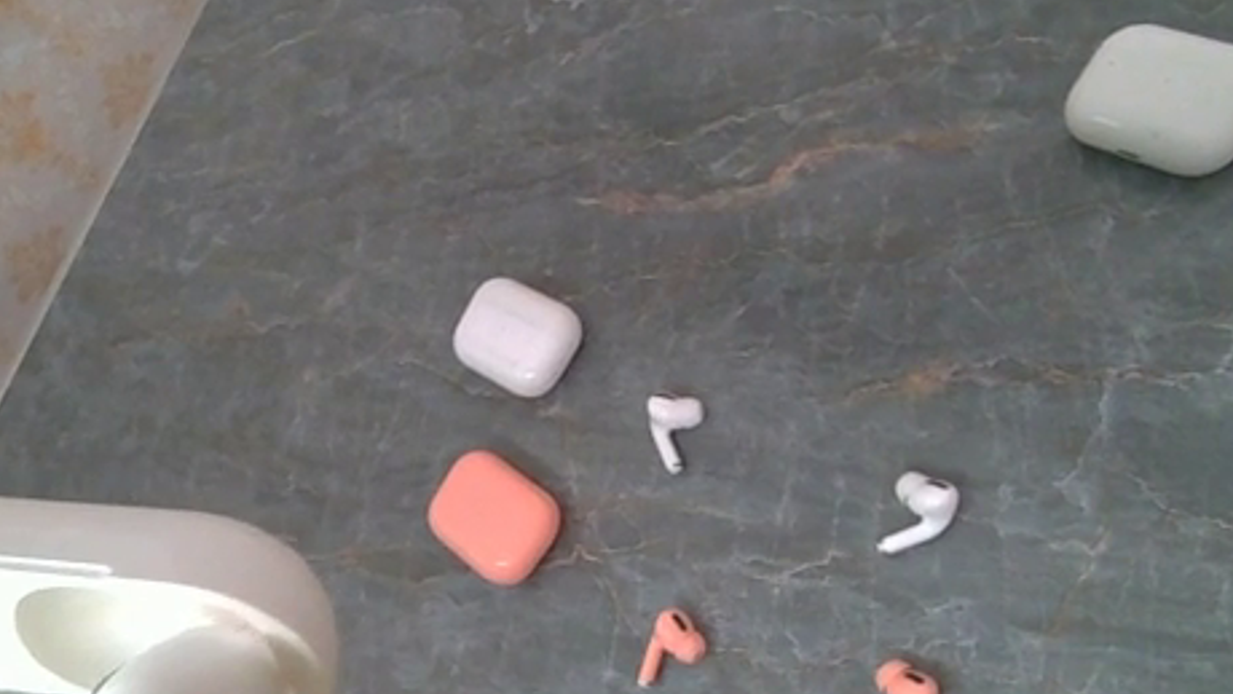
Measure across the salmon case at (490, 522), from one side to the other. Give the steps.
Actual size ~ 4.5 cm
Edges: (463, 561), (524, 476)
Size in pixels = sqrt((524 - 463)**2 + (561 - 476)**2) = 105 px
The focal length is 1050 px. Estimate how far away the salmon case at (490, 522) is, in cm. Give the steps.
Depth = focal length * actual size / size in pixels = 1050 * 4.5 / 105 = 45.0 cm
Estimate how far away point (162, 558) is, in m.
0.09
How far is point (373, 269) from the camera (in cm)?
54.5
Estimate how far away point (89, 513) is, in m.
0.09
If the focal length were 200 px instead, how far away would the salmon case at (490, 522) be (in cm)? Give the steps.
Depth = focal length * actual size / size in pixels = 200 * 4.5 / 105 = 8.6 cm
